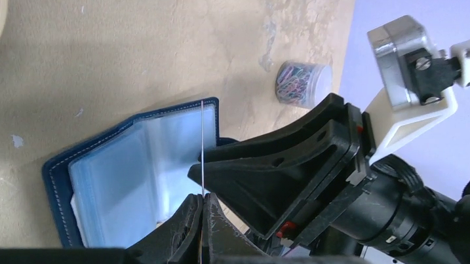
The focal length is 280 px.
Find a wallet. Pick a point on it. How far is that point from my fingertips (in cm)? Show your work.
Where the fingertips would meet: at (203, 199), depth ≈ 14.8 cm
Wallet: at (118, 183), depth ≈ 19.5 cm
Forward = object depth − fingertip depth = 19.5 − 14.8 = 4.7 cm
Right of the fingertips ≈ -6.1 cm
Down from the fingertips ≈ -0.3 cm
Straight-line distance = √(forward² + right² + down²) = √(4.7² + (-6.1)² + (-0.3)²) = 7.7 cm
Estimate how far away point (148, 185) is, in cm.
22.2
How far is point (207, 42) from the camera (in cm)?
24.7
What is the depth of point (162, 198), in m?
0.24
